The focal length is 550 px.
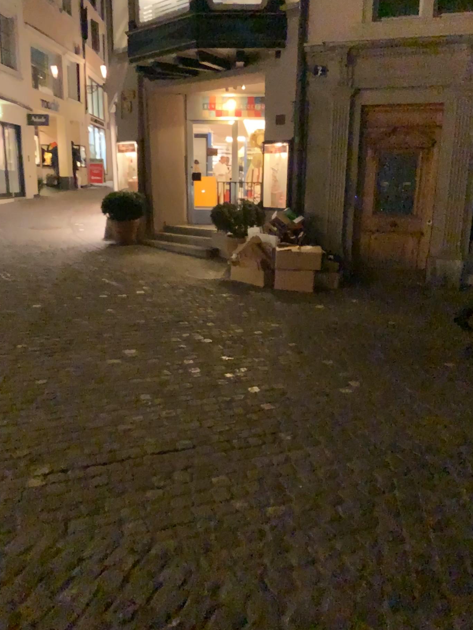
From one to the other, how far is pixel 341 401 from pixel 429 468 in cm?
90

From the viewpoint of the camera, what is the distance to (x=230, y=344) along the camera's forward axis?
15.3 ft

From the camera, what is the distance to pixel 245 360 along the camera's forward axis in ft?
14.1

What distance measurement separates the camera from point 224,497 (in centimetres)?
246

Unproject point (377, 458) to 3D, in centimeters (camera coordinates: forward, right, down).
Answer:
(284, 72, 74)

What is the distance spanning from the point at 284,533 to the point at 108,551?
0.69 meters

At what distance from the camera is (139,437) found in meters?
2.98

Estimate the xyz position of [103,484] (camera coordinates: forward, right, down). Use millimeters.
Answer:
(2519, -607, 773)

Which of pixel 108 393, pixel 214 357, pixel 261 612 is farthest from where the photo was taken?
pixel 214 357

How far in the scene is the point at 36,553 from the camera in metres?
2.06

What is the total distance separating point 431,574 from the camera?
2.02 metres

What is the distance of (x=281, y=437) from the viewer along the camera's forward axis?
10.0 ft

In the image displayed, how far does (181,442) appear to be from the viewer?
2.95 metres

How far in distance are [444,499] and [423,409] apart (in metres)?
1.08

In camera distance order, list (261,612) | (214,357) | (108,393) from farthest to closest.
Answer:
(214,357) → (108,393) → (261,612)

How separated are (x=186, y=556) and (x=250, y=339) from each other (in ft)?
9.46

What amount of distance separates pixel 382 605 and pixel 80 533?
116 centimetres

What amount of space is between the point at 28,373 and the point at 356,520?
2.55 m

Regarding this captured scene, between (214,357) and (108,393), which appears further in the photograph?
(214,357)

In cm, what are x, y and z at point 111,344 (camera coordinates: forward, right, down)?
(453, -103, 25)

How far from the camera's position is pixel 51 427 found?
3.07 metres
